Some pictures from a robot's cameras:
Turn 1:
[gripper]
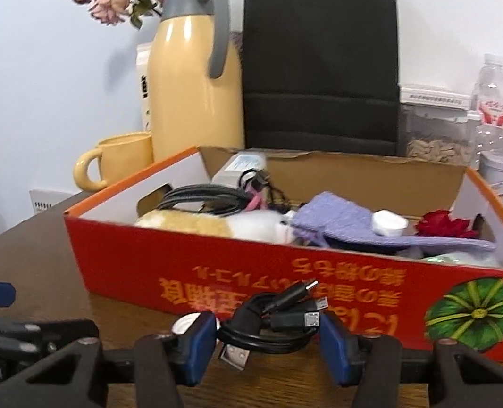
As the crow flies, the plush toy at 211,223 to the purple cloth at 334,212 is 93 mm.
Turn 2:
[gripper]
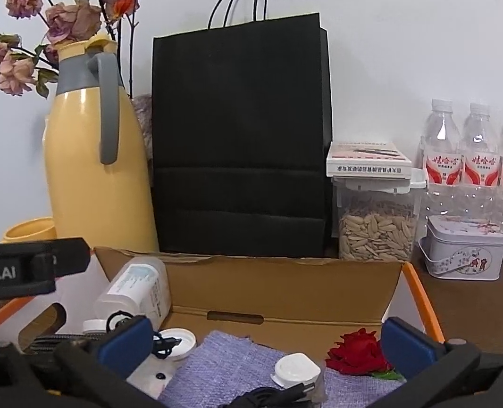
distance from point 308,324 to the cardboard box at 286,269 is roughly 62 mm
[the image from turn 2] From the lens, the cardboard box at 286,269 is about 315 mm away.
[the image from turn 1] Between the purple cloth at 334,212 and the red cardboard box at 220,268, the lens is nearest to the red cardboard box.
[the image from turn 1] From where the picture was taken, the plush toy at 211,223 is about 249 mm away.
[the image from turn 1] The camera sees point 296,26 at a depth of 500 mm.
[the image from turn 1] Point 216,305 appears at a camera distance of 218 mm.
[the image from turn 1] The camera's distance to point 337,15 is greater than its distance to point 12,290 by 257 mm.
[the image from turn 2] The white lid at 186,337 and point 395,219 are 278 mm apart.
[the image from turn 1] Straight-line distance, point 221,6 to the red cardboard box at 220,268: 339 mm.
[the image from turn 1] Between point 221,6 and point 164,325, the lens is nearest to point 164,325.
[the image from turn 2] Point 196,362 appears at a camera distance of 199 mm.
